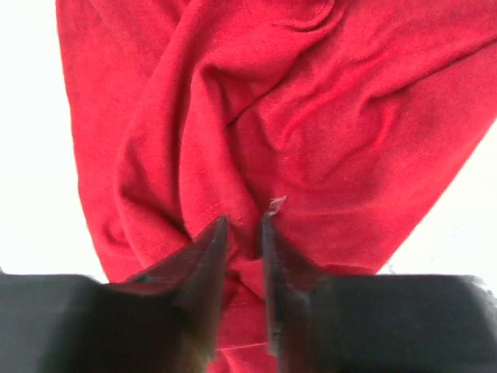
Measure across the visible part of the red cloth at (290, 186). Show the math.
Actual span ≈ 22.2 cm
Edges: (79, 186), (446, 186)
Apparent span = 446 − 79 = 367 px
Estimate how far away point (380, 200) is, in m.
0.149
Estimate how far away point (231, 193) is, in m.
0.157
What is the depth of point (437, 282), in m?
0.034
